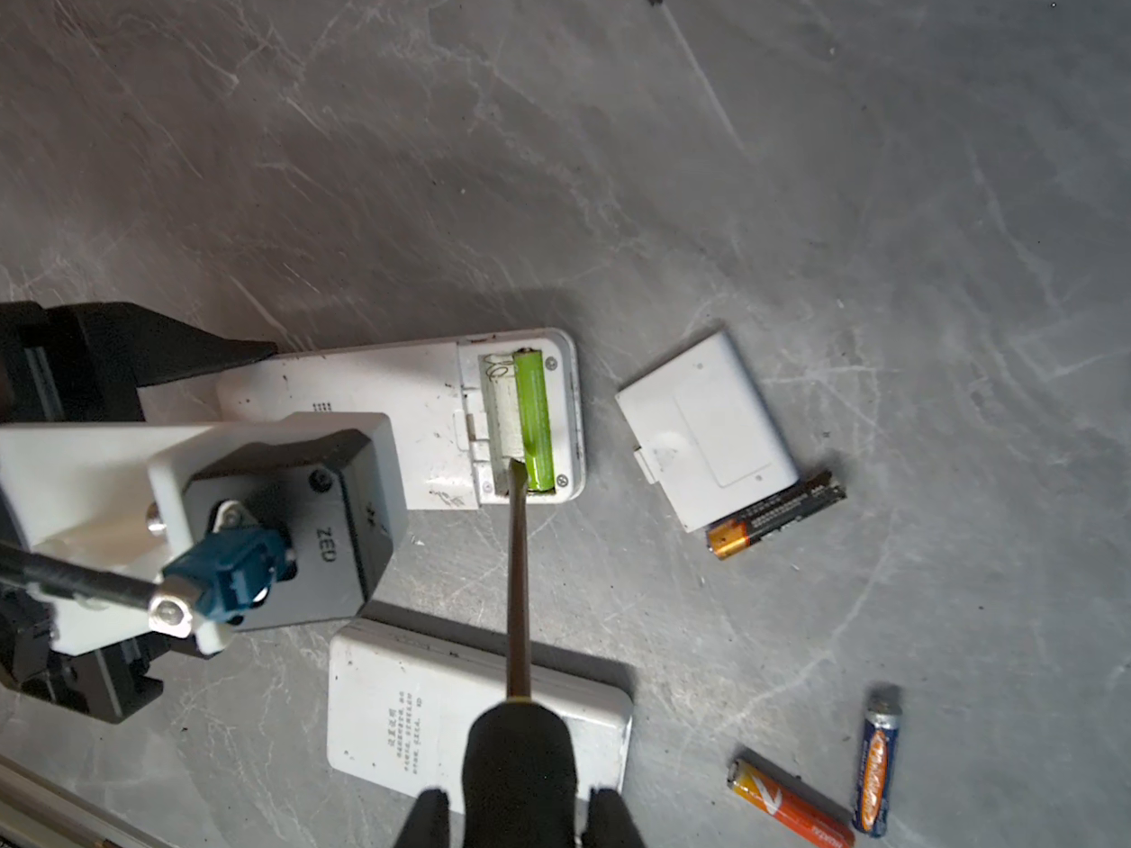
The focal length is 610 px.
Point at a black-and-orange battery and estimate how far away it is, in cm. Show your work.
Position in the image: (817, 492)
Opposite edges: (709, 546), (838, 481)
Size in the image = sqrt((838 - 709)^2 + (546 - 481)^2) = 144 px
True size ≈ 4.2 cm
Distance = focal length * true size / size in the image = 610 * 4.2 / 144 = 17.8 cm
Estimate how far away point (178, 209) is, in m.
0.24
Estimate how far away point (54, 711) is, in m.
0.33
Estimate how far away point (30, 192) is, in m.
0.27
